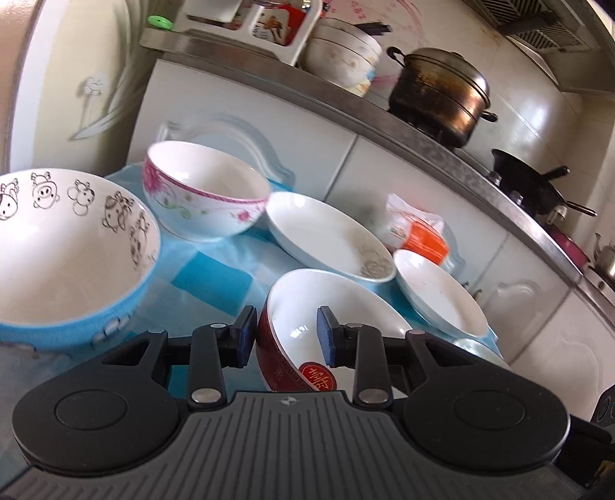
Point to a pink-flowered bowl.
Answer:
(208, 192)

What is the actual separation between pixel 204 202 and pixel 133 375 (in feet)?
0.56

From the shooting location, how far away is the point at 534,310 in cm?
55.8

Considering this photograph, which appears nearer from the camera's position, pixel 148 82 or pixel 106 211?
pixel 106 211

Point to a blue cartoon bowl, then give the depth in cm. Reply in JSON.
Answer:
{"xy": [69, 250], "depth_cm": 14.6}

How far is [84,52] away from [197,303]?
47.9 centimetres

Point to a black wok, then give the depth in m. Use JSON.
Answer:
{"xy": [531, 185], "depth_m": 0.580}

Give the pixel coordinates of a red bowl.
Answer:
(338, 308)

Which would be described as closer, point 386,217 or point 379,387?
point 379,387

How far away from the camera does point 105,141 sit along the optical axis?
48.9 centimetres

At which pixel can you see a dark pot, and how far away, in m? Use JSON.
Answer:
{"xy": [438, 89], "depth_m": 0.517}

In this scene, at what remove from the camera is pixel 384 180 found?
46.9cm

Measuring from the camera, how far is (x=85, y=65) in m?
0.32

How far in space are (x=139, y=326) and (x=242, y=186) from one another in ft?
0.58

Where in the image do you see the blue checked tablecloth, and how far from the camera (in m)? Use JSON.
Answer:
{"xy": [215, 269], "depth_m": 0.236}

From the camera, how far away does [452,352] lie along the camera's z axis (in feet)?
0.25

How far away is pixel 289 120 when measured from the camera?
1.450 ft

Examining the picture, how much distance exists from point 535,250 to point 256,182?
2.061 feet

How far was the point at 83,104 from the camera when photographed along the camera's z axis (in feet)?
1.24

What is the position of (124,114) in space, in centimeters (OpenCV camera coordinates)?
(-36.4, -28.0, 49.6)

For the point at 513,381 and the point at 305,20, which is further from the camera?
the point at 305,20

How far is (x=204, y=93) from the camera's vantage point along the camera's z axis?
432 millimetres

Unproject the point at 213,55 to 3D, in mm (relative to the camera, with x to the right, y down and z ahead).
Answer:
(-132, -312, 386)
